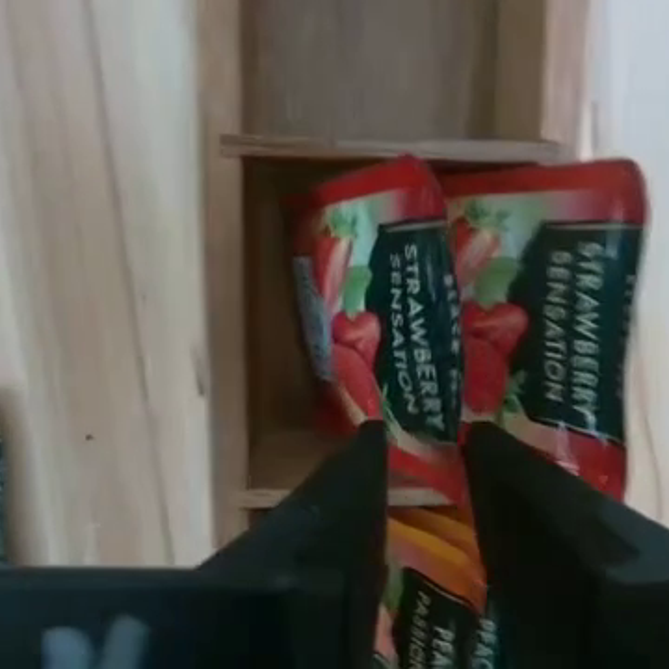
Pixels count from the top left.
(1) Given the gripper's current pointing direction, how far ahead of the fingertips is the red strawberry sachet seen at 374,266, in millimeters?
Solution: 27
